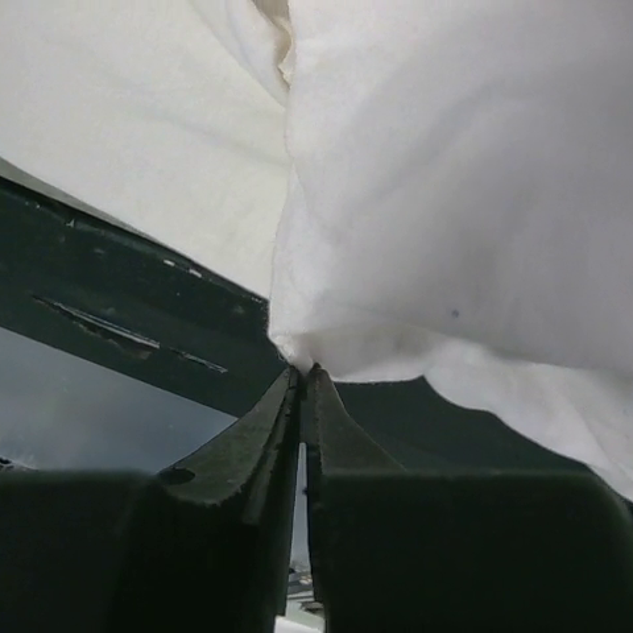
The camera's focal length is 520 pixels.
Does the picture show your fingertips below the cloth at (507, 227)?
Yes.
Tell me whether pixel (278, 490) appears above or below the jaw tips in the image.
Below.
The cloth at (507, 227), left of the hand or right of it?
Right.
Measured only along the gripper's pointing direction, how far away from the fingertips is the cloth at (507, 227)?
2.4 centimeters.
